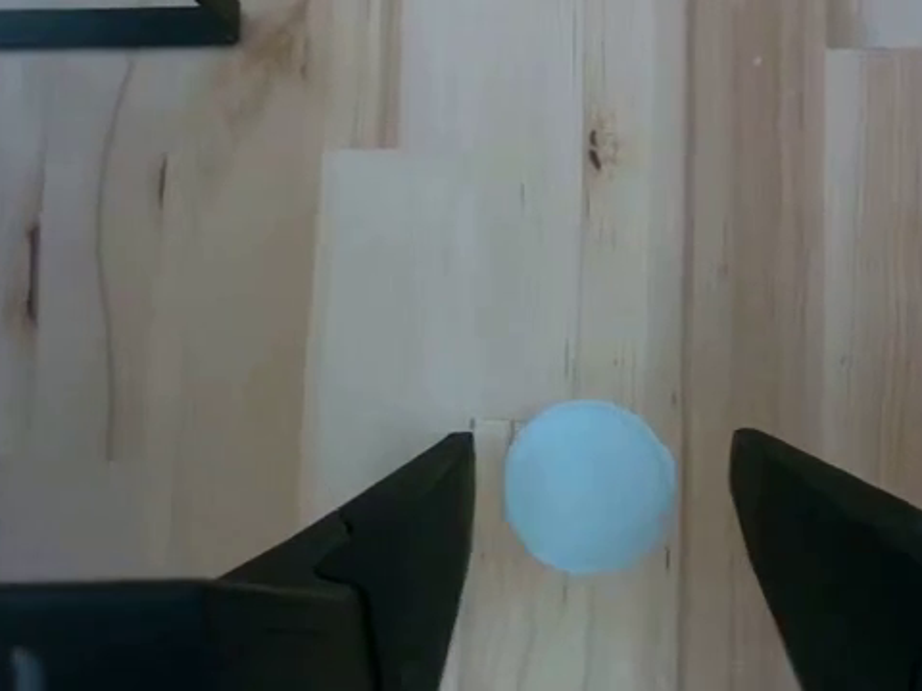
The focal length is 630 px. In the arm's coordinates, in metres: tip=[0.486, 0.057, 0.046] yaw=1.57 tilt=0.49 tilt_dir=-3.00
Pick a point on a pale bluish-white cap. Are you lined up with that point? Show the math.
Pale bluish-white cap: pixel (586, 486)
Going straight down, the gripper lands at: (603, 461)
Error right in the picture ≈ -0.003 m
Error up in the picture ≈ -0.003 m
Picture right, in the arm's axes = (cos(yaw), sin(yaw)) = (cos(1.57), sin(1.57)) = (0.001, 1.000)
Picture up, in the arm's axes = (-sin(yaw), cos(yaw)) = (-1.000, 0.001)
Move = error right × picture right + error up × picture up = -0.003 × (0.001, 1.000) + (-0.003) × (-1.000, 0.001) = (0.003, -0.003) m
Goal = tip + move = (0.486, 0.057) + (0.003, -0.003) = (0.489, 0.054) m
Length of the move = √(0.003² + (-0.003)²) = 0.004 m
Lined up (within 0.02 m)? 0.004 < 0.02, so yes
